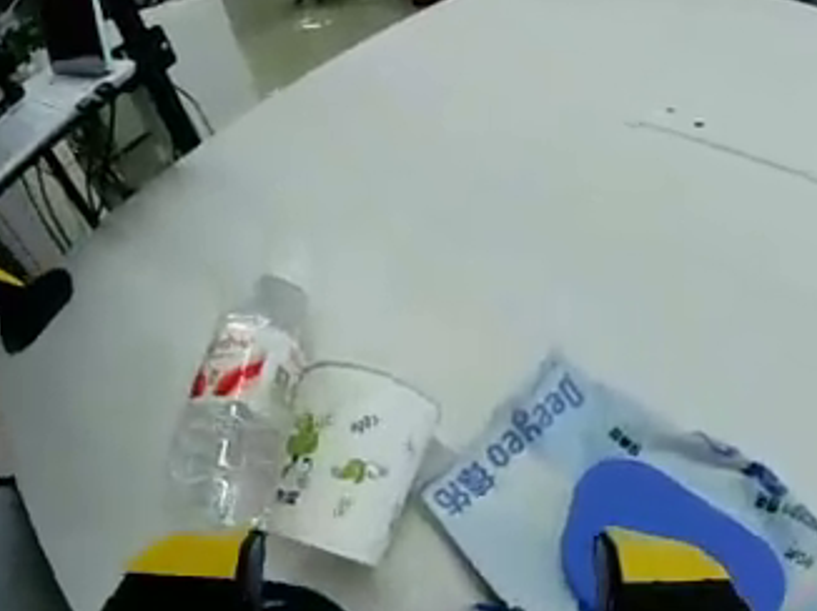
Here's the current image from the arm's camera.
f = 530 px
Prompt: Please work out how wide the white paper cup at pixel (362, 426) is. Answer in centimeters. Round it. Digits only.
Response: 6

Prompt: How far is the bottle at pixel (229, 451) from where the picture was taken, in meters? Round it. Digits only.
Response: 0.23

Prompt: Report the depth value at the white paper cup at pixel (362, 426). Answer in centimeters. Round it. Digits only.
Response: 22

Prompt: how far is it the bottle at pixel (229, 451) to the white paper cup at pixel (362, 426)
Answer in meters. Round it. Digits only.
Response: 0.07

